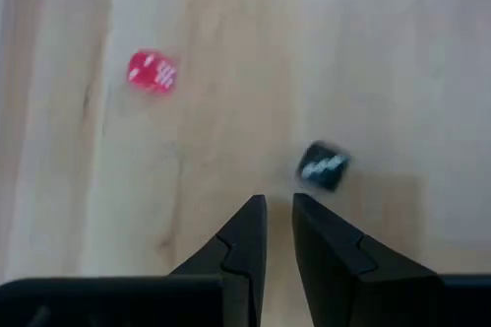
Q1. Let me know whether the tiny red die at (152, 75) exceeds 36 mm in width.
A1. nope

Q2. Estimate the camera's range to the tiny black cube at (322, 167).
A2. about 10.5 cm

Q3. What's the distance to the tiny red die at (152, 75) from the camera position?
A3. about 13.0 cm

